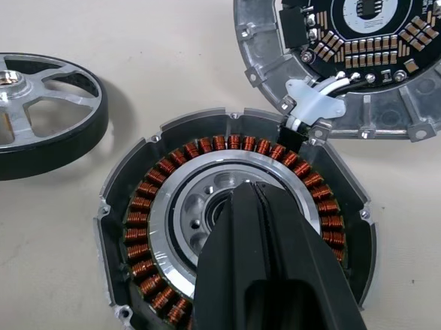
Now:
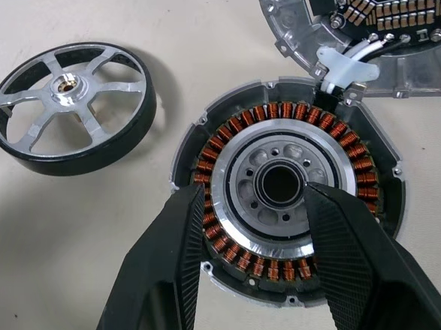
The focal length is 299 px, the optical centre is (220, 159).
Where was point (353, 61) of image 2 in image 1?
[321, 95]
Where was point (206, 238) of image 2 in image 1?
[132, 277]
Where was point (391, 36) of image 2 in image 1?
[358, 75]
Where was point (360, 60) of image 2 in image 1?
[328, 95]
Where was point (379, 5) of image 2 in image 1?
[348, 42]
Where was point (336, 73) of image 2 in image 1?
[304, 108]
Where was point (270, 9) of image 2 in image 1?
[245, 34]
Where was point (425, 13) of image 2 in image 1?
[389, 53]
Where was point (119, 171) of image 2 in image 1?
[39, 192]
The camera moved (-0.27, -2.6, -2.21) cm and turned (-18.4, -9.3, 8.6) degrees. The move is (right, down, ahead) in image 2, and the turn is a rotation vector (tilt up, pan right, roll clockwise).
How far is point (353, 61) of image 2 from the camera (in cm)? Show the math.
Match in image 1: (321, 95)
Lens distortion: small
Without the rotation = (321, 95) rotated by (18.4, 9.3, -8.6) degrees = (378, -50)
Disparity in y = -50 − 61 = -111 px
Pixels from centre = -50 − 159 = -209 px
Depth = (focal length × move down − pixels from centre × move ahead) / disparity = (299 × (-2.6) − (-209) × (-2.21)) / (-111) = (-777.4 − 461.89) / (-111) = -1239.29 / (-111) = 11.2 cm
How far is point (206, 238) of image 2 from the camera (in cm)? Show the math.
Match in image 1: (132, 277)
Lens distortion: small
Without the rotation = (132, 277) rotated by (18.4, 9.3, -8.6) degrees = (197, 181)
Disparity in y = 181 − 238 = -57 px
Pixels from centre = 181 − 159 = 22 px
Depth = (focal length × move down − pixels from centre × move ahead) / disparity = (299 × (-2.6) − 22 × (-2.21)) / (-57) = (-777.4 − (-48.62)) / (-57) = -728.78 / (-57) = 12.8 cm
